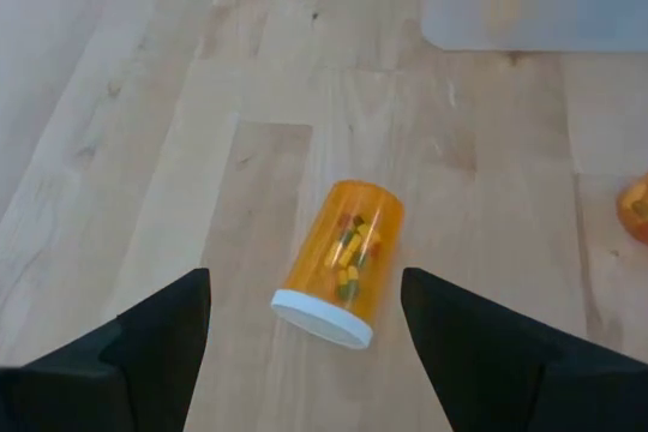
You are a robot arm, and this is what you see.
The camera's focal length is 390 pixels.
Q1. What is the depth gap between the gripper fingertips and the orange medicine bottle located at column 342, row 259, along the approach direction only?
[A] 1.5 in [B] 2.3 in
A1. B

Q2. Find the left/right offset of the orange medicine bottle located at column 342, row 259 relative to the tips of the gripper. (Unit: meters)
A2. 0.020 m to the right

